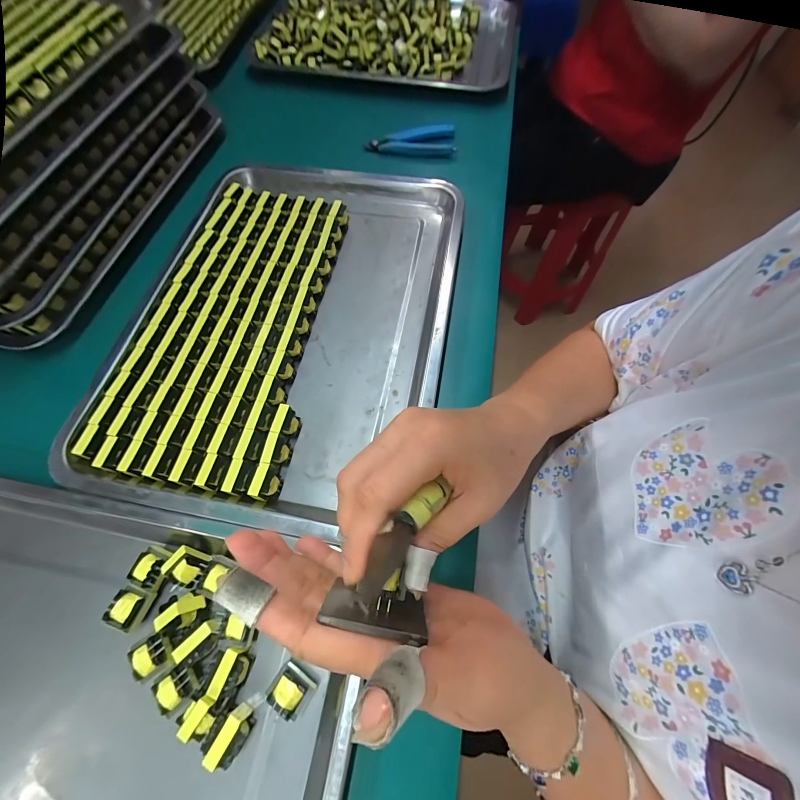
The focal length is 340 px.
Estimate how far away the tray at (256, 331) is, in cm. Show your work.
Edges: (74, 408), (433, 406)
True span across the view ≈ 34.3 cm
Apparent span = sqrt((433 - 74)^2 + (408 - 406)^2) = 359 px
Depth = focal length * true span / apparent span = 340 * 34.3 / 359 = 32.5 cm
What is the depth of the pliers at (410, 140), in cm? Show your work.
Edges: (365, 146), (455, 146)
True span across the view ≈ 11.5 cm
Apparent span = 455 - 365 = 90 px
Depth = focal length * true span / apparent span = 340 * 11.5 / 90 = 43.4 cm
